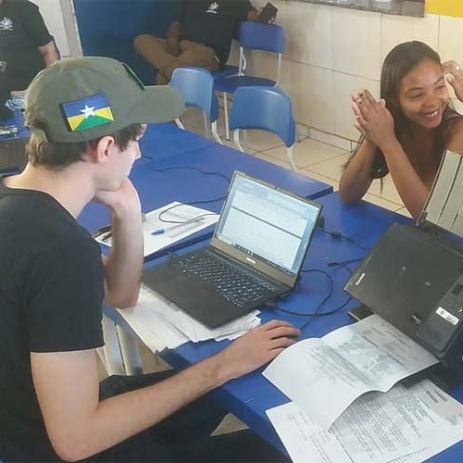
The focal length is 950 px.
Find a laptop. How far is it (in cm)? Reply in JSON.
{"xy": [241, 256], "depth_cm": 179.2}
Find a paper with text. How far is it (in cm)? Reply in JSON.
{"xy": [345, 367], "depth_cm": 147.6}
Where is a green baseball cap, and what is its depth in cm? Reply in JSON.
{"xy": [95, 99], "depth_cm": 144.7}
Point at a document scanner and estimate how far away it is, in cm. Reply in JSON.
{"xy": [446, 265], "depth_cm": 151.4}
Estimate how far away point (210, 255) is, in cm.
182.6
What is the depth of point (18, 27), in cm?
333.9
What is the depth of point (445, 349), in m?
1.43
